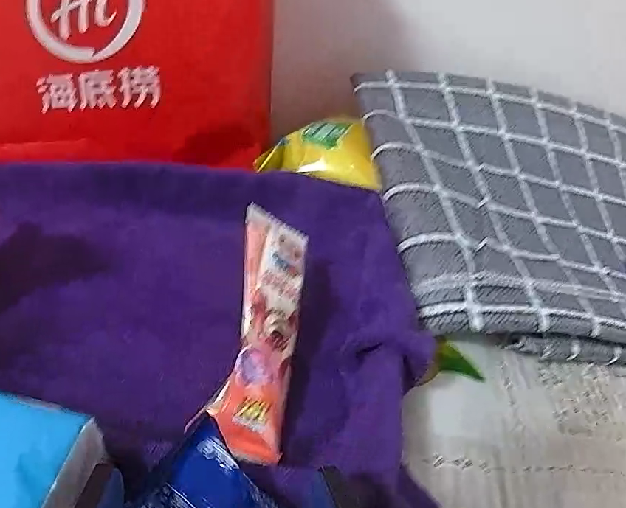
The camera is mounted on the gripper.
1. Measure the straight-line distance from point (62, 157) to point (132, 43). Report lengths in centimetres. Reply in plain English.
The 3D distance between point (62, 157) and point (132, 43) comes to 10.8 cm.
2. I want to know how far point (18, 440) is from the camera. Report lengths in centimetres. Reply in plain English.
From where the picture was taken, point (18, 440) is about 9.7 cm away.
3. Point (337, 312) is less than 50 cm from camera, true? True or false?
True
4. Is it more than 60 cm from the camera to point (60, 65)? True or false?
False
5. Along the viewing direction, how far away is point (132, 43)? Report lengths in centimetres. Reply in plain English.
The distance between the lens and point (132, 43) is 25.9 cm.
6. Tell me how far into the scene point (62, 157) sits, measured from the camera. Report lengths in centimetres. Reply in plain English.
The depth of point (62, 157) is 30.5 cm.
